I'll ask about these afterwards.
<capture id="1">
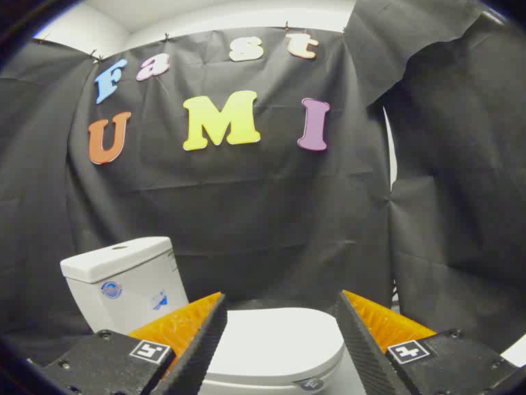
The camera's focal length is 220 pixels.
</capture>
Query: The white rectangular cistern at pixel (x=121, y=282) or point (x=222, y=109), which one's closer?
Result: white rectangular cistern at pixel (x=121, y=282)
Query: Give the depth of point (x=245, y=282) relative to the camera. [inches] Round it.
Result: 45
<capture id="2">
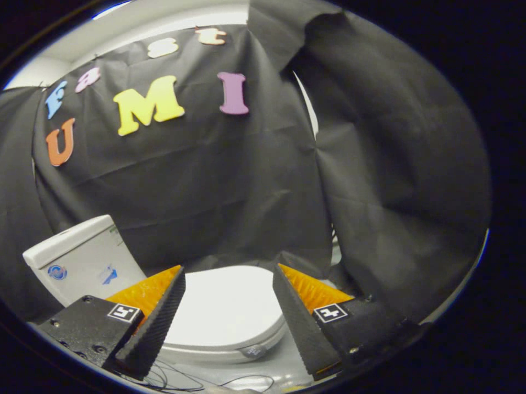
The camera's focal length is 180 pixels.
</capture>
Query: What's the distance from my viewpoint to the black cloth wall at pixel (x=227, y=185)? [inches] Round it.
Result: 38
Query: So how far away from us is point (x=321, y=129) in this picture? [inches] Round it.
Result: 31
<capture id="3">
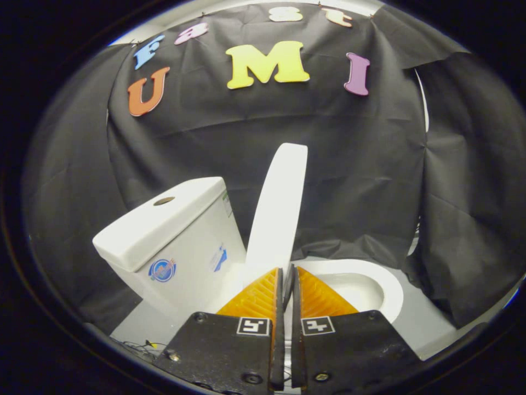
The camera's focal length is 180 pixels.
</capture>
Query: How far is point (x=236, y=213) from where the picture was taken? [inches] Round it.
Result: 42
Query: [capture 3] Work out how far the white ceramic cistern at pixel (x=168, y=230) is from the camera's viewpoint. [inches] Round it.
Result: 10
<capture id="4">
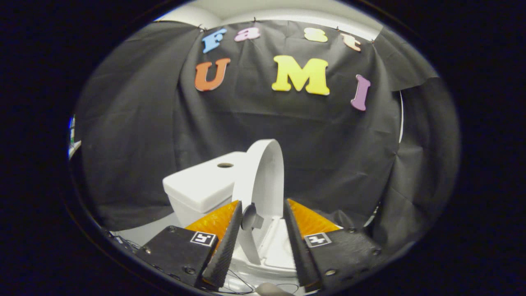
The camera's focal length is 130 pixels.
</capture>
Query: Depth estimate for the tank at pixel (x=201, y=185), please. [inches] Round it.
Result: 10
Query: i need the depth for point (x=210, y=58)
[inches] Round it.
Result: 31
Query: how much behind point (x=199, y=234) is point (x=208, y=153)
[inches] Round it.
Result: 37
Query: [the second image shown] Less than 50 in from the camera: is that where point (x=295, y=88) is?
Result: Yes.
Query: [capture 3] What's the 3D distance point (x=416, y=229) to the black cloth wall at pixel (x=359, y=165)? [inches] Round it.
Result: 25
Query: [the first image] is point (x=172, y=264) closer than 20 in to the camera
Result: No.
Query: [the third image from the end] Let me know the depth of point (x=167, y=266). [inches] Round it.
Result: 39
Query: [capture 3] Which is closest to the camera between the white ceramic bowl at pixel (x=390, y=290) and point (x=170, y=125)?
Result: white ceramic bowl at pixel (x=390, y=290)
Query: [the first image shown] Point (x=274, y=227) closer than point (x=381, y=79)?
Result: No.
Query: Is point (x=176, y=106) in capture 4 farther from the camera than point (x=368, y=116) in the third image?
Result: Yes.
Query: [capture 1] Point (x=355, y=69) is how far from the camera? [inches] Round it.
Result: 38
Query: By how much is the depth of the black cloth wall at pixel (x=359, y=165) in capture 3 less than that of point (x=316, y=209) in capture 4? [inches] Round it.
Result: 7
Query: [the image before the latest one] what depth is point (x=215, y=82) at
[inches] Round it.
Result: 27
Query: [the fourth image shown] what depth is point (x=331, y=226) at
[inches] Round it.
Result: 3
